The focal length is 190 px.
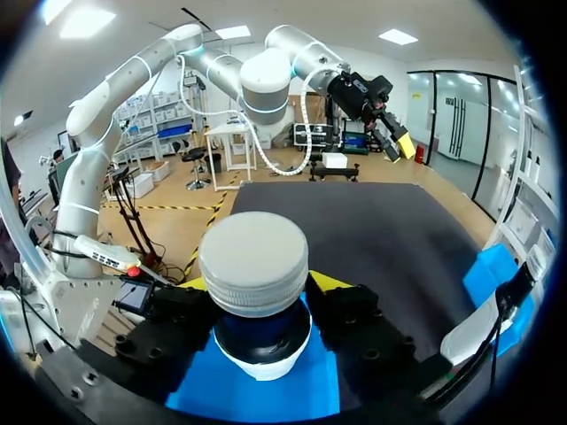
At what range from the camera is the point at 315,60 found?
25.8cm

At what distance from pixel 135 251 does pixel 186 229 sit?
0.516m

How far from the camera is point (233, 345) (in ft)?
0.262

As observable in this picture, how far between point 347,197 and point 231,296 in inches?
19.63

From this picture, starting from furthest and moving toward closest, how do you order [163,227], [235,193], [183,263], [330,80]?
[235,193]
[163,227]
[183,263]
[330,80]

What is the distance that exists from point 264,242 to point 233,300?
2.7cm

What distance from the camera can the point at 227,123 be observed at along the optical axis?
2340 mm

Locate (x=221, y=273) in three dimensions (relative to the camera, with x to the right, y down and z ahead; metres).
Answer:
(-0.019, 0.024, 0.065)

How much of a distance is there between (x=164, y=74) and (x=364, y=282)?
483.4 centimetres

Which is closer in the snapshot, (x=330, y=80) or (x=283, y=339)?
(x=283, y=339)

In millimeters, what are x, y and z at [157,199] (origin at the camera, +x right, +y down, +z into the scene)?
(-1461, -98, 2036)

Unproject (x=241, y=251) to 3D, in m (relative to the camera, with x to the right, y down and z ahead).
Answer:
(-0.013, 0.017, 0.071)

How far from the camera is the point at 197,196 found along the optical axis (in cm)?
207.0

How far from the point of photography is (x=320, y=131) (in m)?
2.941

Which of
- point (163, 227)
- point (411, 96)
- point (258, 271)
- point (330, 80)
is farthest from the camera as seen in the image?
point (411, 96)

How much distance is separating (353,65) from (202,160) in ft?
12.402

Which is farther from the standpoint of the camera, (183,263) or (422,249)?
(183,263)

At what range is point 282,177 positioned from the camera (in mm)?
2484

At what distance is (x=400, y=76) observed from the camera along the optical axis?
293.2 cm

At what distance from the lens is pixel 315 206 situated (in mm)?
464

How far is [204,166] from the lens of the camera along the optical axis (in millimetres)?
2631

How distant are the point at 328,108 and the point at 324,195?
2.097 m

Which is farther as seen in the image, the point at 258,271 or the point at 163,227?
the point at 163,227
